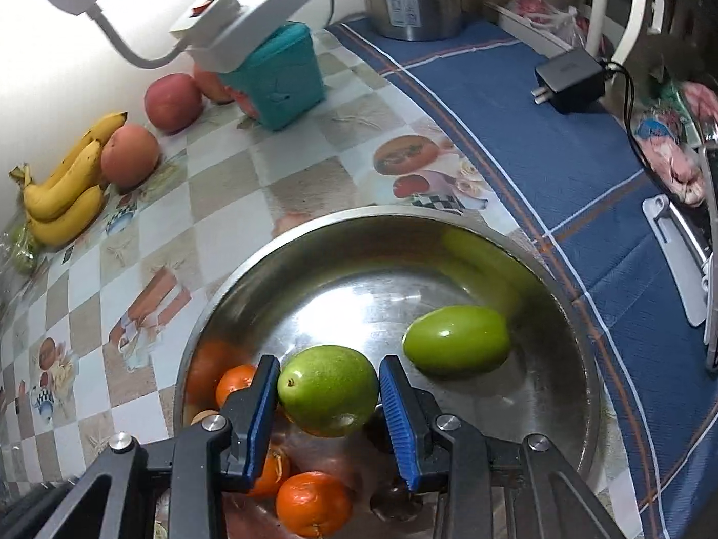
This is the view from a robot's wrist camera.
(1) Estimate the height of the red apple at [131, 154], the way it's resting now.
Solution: 5.8 centimeters.
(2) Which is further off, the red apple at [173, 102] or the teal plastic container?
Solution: The red apple.
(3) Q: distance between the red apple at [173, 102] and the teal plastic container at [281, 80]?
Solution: 15.5 centimeters.
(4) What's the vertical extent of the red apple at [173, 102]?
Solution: 5.9 centimeters.
